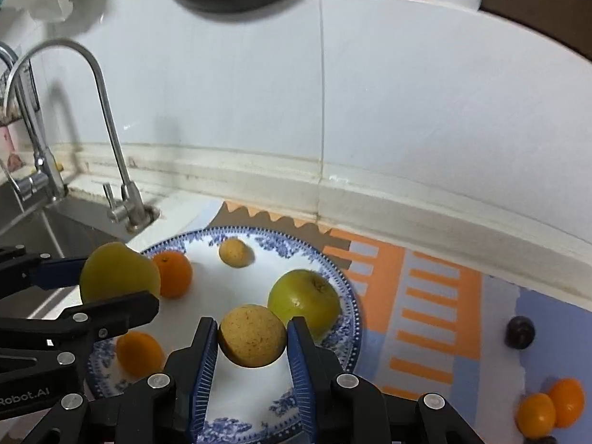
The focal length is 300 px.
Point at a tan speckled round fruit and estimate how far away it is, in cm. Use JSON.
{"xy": [252, 336], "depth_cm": 10.5}
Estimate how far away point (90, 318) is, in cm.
11.3
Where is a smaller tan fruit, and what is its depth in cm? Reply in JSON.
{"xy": [236, 252], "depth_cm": 26.3}
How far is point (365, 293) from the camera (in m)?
0.234
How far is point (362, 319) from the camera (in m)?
0.199
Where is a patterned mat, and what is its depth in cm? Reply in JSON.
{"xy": [439, 300], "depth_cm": 21.7}
